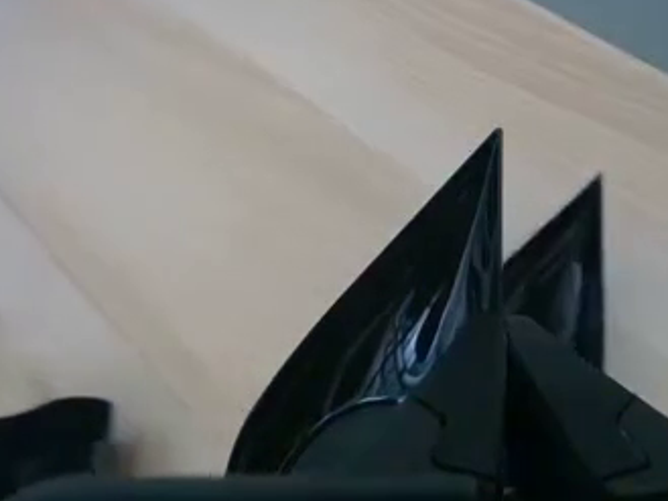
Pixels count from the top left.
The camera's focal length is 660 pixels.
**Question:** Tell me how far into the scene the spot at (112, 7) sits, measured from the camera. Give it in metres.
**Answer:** Close to 0.309 metres.

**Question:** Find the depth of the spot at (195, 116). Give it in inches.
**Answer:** 10.6 inches from the camera.

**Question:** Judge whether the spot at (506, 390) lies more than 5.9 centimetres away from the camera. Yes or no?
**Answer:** yes

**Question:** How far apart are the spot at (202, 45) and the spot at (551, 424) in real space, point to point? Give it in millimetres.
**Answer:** About 252 millimetres.

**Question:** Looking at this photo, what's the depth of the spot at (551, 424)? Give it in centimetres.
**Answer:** Around 7.1 centimetres.

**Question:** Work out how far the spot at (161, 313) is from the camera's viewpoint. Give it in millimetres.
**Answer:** Close to 236 millimetres.

